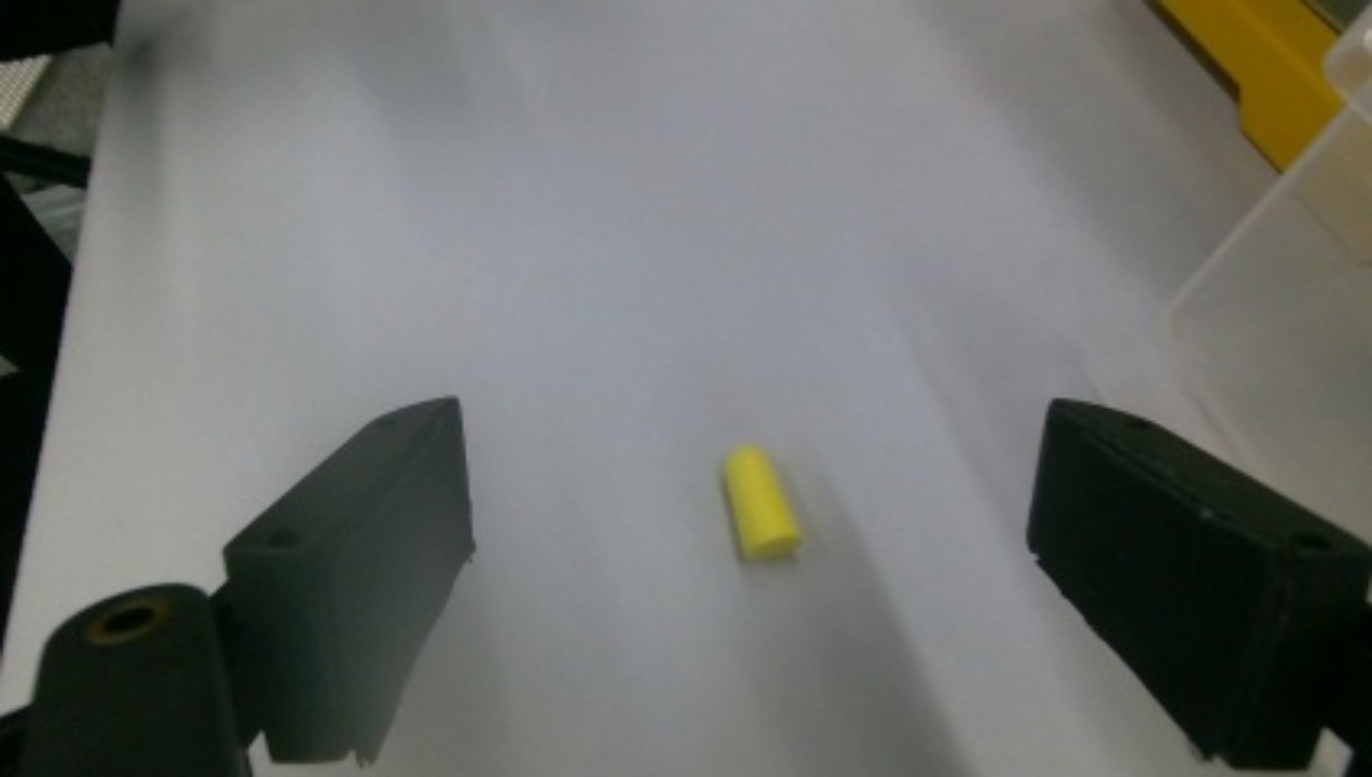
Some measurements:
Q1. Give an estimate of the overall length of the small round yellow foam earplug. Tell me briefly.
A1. around 2.5 centimeters

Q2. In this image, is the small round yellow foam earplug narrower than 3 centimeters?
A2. Yes.

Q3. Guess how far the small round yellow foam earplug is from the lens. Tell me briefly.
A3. Maybe 14.8 centimeters.

